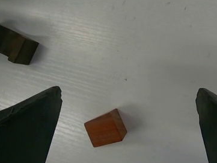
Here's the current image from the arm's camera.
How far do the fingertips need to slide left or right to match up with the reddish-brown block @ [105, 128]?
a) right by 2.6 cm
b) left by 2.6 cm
b)
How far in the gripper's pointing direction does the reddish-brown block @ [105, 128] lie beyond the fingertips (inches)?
0.8 in
